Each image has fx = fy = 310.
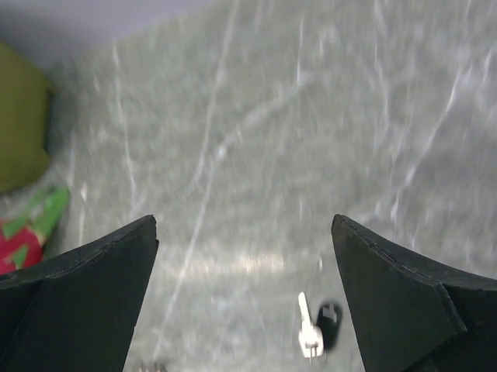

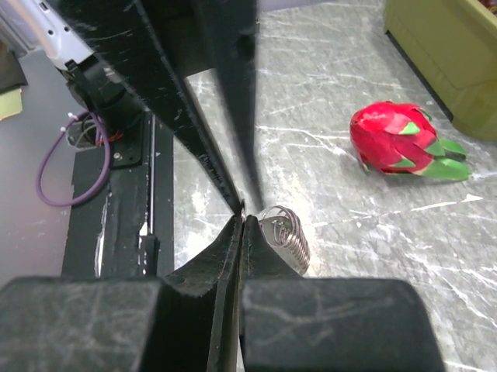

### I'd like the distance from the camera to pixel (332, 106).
About 20.4 inches

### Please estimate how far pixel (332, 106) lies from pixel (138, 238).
About 14.7 inches

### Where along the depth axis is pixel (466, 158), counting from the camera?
About 17.6 inches

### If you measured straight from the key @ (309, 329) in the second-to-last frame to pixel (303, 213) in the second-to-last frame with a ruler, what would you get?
About 4.6 inches

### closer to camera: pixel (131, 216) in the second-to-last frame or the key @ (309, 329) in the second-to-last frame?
The key @ (309, 329) in the second-to-last frame

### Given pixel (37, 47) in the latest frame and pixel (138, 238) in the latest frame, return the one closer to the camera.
Pixel (138, 238) in the latest frame

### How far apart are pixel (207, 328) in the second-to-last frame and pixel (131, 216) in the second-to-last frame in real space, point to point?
About 7.2 inches

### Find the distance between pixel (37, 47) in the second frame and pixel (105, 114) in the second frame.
About 14.4 inches

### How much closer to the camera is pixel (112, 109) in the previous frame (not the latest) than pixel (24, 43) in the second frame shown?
6.4 inches

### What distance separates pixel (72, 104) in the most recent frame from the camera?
About 22.5 inches

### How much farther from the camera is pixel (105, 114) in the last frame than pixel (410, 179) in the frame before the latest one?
6.7 inches

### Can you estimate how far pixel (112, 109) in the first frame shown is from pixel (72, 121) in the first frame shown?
About 3.4 inches

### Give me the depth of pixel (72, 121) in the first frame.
About 20.5 inches

